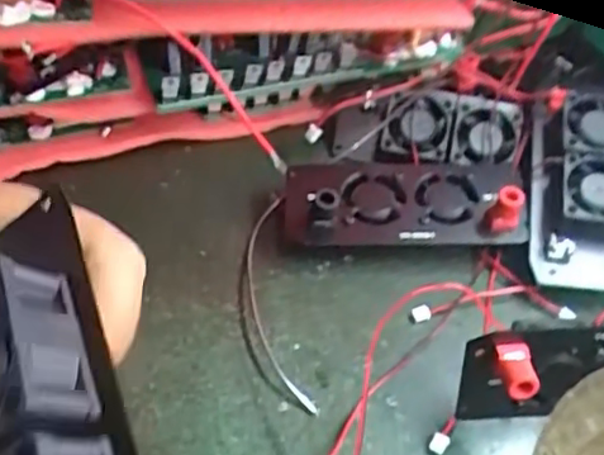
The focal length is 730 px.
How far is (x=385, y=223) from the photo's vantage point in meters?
0.430

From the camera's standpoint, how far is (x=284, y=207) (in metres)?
0.445

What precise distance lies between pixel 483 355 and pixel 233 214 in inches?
7.08

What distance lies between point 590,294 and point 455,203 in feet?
0.310

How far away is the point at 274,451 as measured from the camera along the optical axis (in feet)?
1.121

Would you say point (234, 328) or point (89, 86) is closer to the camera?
point (234, 328)

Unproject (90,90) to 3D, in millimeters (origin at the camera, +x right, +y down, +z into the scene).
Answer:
(-132, -85, 457)

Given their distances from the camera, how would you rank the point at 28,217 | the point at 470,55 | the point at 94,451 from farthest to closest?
the point at 470,55
the point at 28,217
the point at 94,451

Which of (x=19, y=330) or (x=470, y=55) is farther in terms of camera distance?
(x=470, y=55)

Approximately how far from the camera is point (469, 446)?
0.353 metres

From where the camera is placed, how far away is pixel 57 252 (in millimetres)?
179

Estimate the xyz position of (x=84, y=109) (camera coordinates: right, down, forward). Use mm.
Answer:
(-136, -74, 458)

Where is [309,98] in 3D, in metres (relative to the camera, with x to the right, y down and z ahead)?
(0.006, -0.094, 0.535)

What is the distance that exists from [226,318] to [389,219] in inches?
4.49

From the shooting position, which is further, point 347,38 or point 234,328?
point 347,38

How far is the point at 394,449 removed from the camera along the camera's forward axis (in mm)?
352

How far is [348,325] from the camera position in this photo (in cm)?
39.9

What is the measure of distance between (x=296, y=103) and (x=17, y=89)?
0.193 metres

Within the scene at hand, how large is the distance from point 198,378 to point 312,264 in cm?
10.2

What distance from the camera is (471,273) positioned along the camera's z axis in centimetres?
43.3

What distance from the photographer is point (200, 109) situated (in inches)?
19.33

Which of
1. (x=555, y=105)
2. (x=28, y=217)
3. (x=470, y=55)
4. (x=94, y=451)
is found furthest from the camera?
(x=470, y=55)

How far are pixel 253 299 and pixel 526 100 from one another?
0.751 feet
